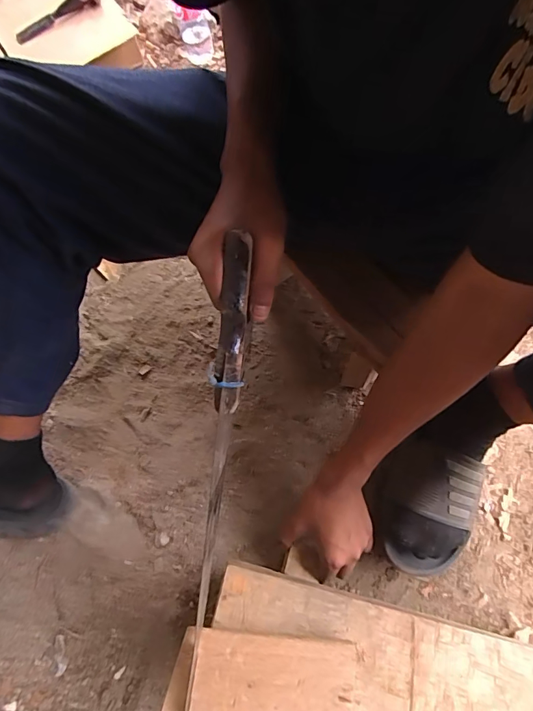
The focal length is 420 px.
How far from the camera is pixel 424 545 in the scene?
0.451 meters

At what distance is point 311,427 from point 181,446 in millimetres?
188

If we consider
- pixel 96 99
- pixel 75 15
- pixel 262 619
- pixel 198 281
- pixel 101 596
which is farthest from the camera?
pixel 75 15

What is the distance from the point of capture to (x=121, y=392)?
64.8cm

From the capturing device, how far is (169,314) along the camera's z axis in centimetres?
67.0

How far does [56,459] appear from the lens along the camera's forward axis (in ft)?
2.049

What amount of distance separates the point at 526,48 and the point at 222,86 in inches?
10.42

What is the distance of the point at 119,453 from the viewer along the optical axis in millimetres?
623

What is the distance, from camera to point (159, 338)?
0.668 meters

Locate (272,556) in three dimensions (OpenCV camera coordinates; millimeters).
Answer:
(8, 254, 533)

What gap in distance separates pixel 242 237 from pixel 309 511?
301 mm

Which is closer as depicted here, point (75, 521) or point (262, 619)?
point (262, 619)

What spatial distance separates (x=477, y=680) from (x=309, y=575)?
0.179m

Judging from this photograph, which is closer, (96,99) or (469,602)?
(96,99)

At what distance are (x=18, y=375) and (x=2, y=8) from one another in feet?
3.112

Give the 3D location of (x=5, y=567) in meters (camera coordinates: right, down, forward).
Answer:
(-0.346, 0.280, 0.569)

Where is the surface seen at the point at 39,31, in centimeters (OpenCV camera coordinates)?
(-48.4, -69.2, 87.7)

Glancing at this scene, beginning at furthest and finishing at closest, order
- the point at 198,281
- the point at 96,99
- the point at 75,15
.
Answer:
the point at 75,15, the point at 198,281, the point at 96,99

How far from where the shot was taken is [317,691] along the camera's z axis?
36.2 centimetres

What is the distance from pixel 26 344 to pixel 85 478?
0.252 metres

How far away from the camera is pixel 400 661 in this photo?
0.400 metres

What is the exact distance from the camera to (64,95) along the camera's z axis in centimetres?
33.0
